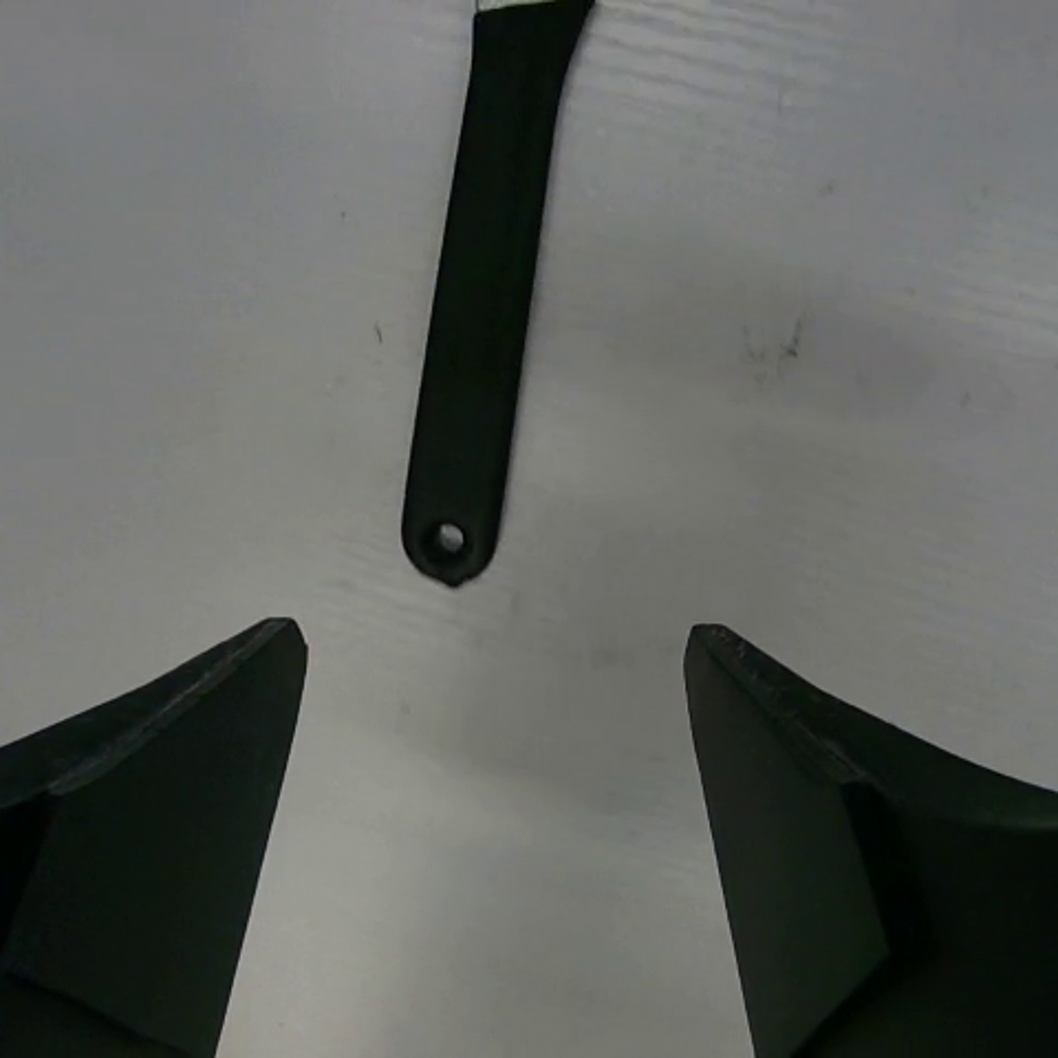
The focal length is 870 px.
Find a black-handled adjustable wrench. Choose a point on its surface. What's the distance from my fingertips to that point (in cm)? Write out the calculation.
Where the fingertips would meet: at (492, 641), depth ≈ 14.9 cm
Black-handled adjustable wrench: at (479, 309), depth ≈ 19.5 cm
Ahead = object depth - fingertip depth = 19.5 - 14.9 = 4.6 cm
Right of the fingertips ≈ -0.5 cm
Down from the fingertips ≈ -7.0 cm
Distance = sqrt(ahead^2 + right^2 + down^2) = sqrt(4.6^2 + (-0.5)^2 + (-7.0)^2) = 8.4 cm
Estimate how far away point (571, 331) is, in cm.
20.0
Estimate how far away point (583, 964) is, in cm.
27.3
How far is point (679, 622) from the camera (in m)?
0.22
